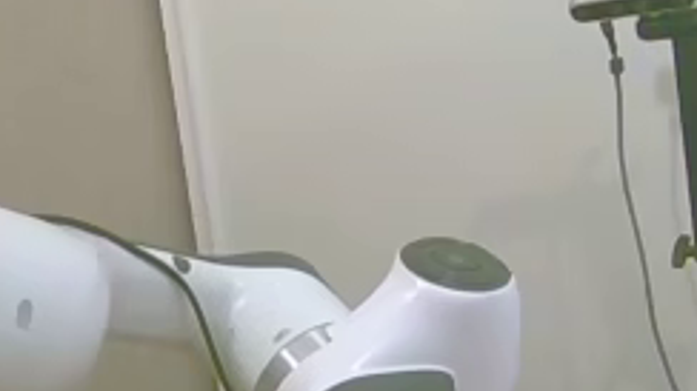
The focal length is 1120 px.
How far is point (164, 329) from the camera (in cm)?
69.1
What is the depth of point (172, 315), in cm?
68.8
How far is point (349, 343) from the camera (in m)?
0.653
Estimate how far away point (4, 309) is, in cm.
48.9
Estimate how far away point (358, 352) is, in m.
0.648
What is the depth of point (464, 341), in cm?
66.2
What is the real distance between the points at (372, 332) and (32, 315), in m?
0.226
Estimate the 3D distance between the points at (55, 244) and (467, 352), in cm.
26.4
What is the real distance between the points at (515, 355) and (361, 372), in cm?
11.2
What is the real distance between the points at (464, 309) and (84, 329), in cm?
23.8
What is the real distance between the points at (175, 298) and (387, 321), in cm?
12.9
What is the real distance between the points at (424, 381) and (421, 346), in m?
0.020
